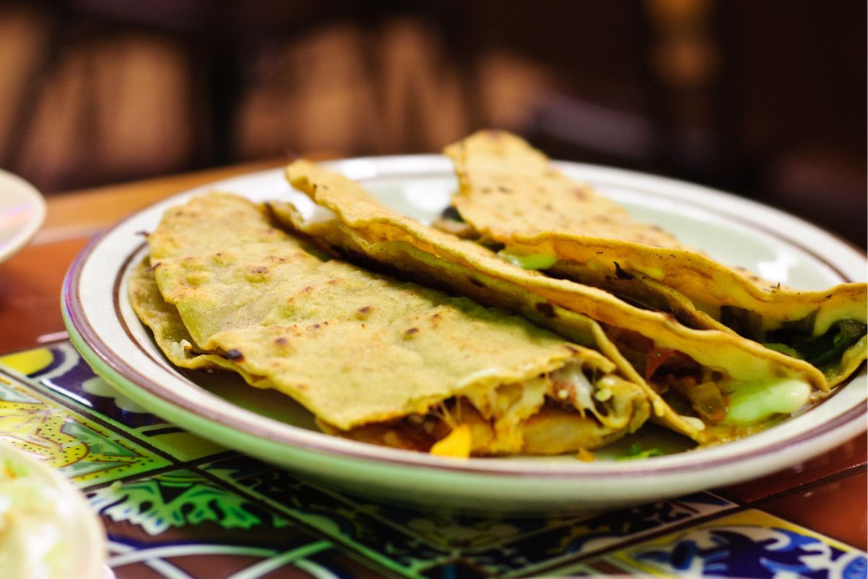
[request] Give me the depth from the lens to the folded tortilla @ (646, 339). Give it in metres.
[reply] 0.441 metres.
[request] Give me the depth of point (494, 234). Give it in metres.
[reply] 0.501 metres.
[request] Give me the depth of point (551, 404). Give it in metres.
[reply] 0.412 metres.
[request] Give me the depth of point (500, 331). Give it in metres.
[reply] 0.422 metres.
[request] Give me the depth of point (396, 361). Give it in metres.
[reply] 0.407 metres.
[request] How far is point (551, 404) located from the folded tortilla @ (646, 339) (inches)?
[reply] 1.9 inches.
